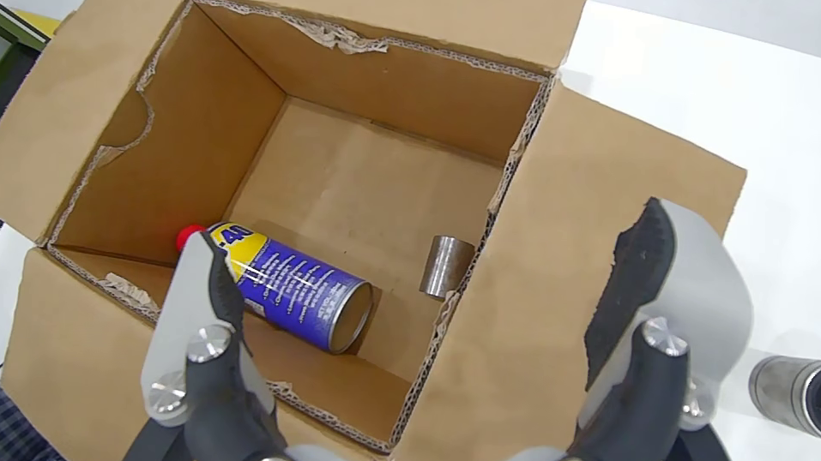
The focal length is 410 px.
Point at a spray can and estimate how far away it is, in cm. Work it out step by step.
Pixel: (298, 292)
Opposite edges: (267, 320), (298, 251)
Apparent size = sqrt((298 - 267)**2 + (320 - 251)**2) = 76 px
True size ~ 6.1 cm
Distance from the camera = focal length * true size / apparent size = 410 * 6.1 / 76 = 32.9 cm
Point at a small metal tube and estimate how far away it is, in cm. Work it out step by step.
Pixel: (451, 254)
Opposite edges: (433, 297), (457, 238)
Apparent size = sqrt((457 - 433)**2 + (297 - 238)**2) = 64 px
True size ~ 5.4 cm
Distance from the camera = focal length * true size / apparent size = 410 * 5.4 / 64 = 34.6 cm
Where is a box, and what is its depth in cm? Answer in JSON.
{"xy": [352, 88], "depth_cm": 37.1}
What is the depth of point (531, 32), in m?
0.249
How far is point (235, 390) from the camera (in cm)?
7.8
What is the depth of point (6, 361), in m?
0.288
